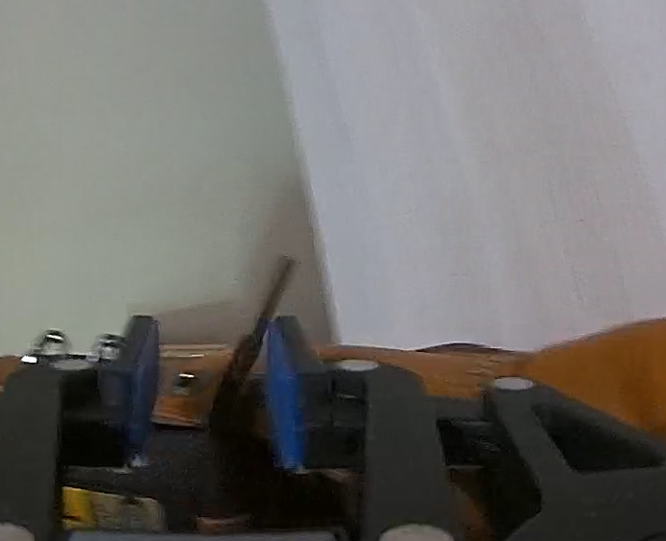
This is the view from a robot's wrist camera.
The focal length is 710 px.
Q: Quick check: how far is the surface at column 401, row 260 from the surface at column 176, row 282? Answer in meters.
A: Roughly 1.505 meters
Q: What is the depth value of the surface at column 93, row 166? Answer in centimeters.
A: Roughly 164.5 centimeters
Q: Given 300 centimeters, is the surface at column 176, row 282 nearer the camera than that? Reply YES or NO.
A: YES
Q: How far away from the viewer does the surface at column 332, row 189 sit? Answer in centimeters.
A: Roughly 49.4 centimeters
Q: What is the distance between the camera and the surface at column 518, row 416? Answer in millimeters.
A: Roughly 88 millimeters
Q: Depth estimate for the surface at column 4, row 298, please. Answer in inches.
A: Roughly 66.4 inches
